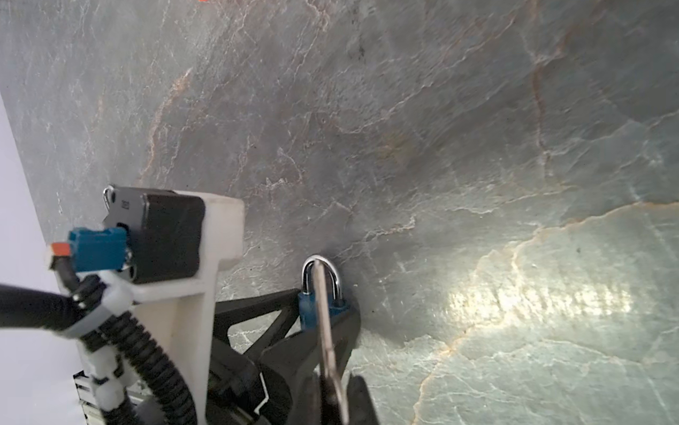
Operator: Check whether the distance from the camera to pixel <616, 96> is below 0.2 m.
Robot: Yes
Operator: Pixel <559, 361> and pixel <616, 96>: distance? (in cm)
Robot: 10.7
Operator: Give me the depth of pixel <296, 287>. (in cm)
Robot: 26.0
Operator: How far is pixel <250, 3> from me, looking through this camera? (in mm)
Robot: 227
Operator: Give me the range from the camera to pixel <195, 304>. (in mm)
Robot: 144
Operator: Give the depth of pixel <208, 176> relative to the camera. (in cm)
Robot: 29.7
